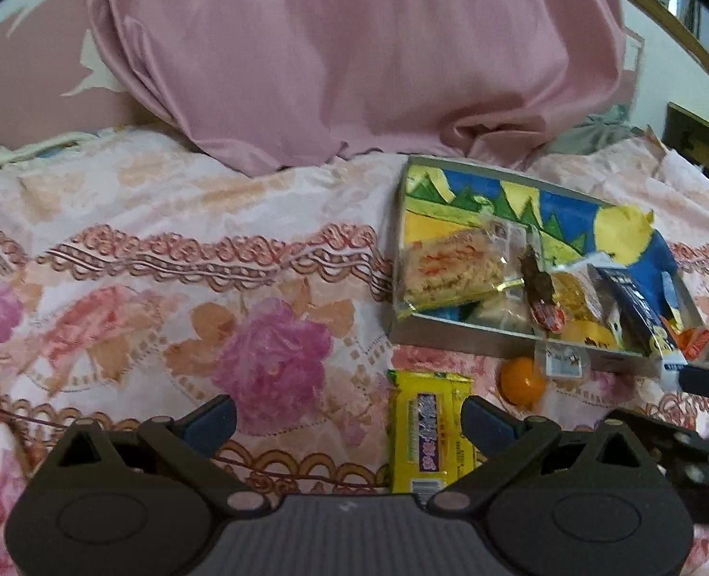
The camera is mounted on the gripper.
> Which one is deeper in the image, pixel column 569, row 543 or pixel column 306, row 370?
Pixel column 306, row 370
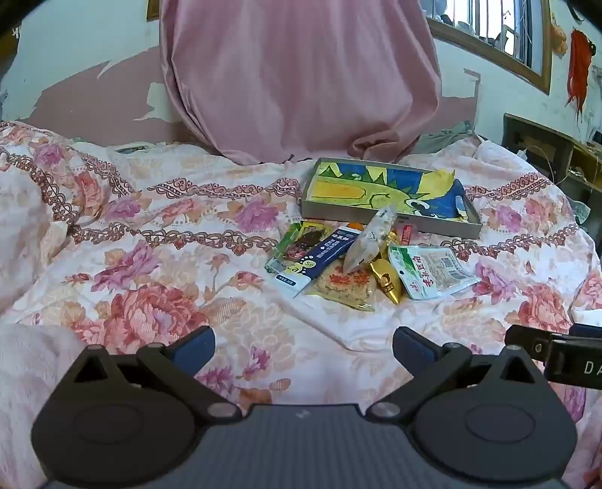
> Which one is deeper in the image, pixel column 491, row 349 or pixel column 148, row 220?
Pixel column 148, row 220
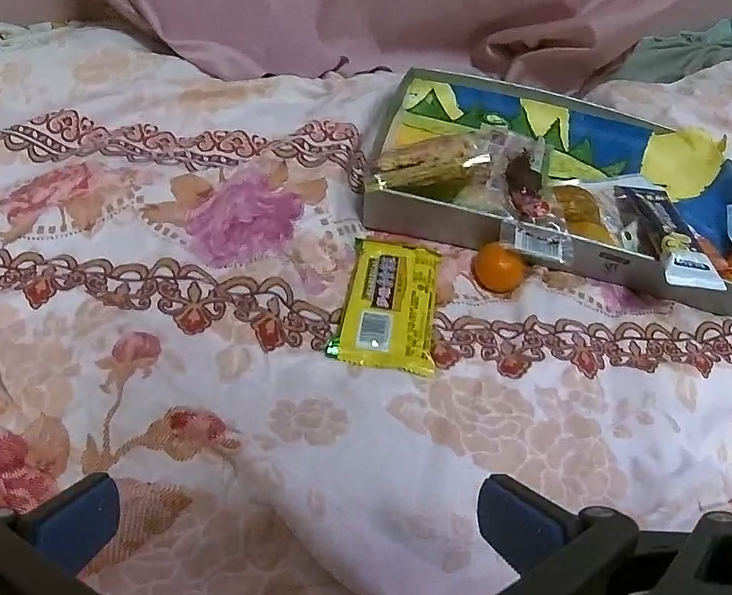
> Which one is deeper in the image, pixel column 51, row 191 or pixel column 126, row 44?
Pixel column 126, row 44
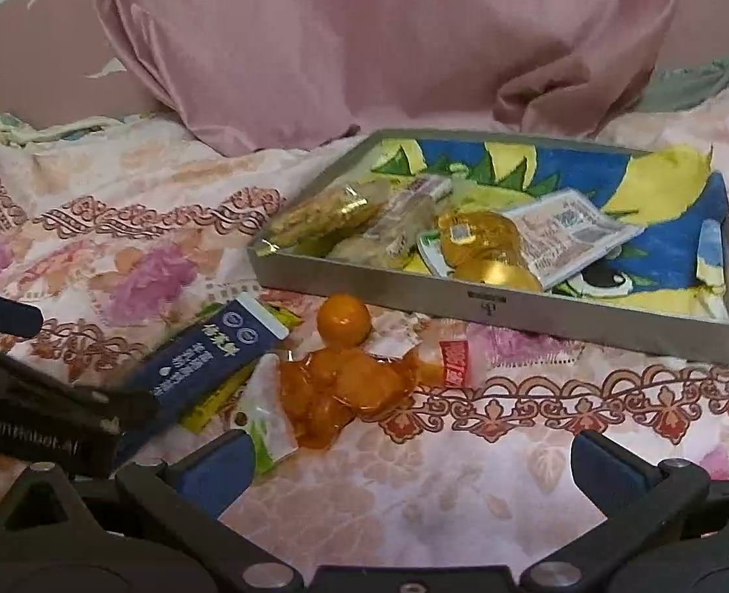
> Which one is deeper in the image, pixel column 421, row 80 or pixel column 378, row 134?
Pixel column 421, row 80
